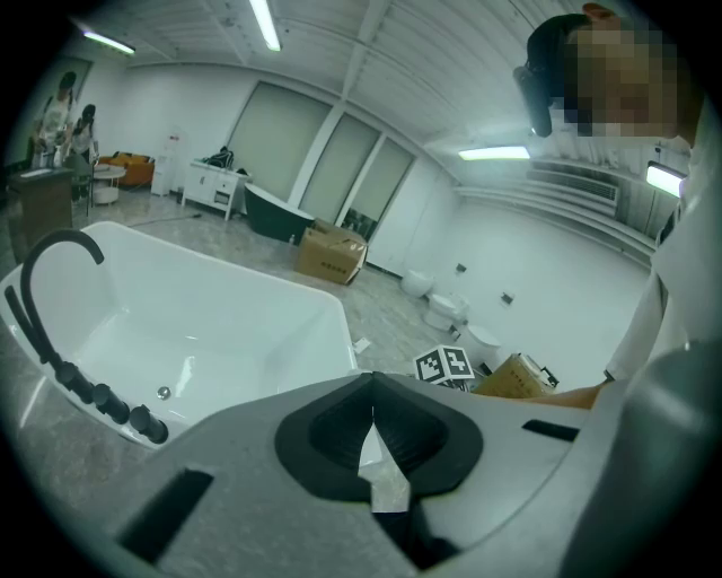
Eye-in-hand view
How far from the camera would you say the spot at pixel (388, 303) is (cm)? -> 264.2
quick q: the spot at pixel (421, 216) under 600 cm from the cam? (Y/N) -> Y
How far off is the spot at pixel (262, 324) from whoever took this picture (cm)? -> 78.9
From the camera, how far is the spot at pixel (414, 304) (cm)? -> 319.9
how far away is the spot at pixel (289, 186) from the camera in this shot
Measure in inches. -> 109.2
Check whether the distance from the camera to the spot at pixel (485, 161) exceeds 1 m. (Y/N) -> Y
